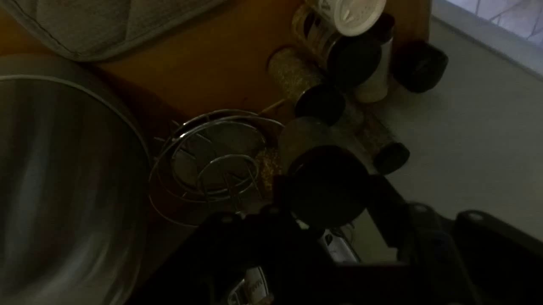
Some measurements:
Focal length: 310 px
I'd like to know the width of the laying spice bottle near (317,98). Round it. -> 3 cm
